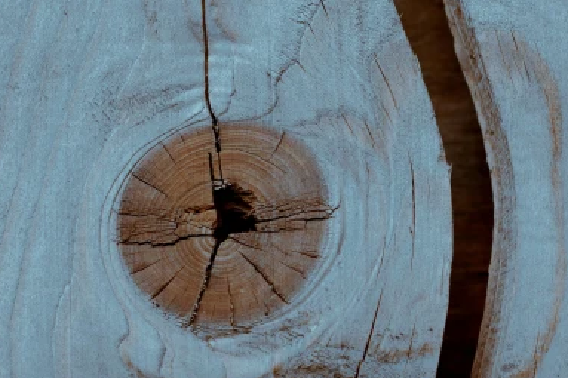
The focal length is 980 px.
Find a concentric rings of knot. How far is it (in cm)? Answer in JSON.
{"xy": [223, 224], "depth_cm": 13.8}
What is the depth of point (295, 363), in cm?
14.0
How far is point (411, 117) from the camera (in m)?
0.14
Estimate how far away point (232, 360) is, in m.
0.14
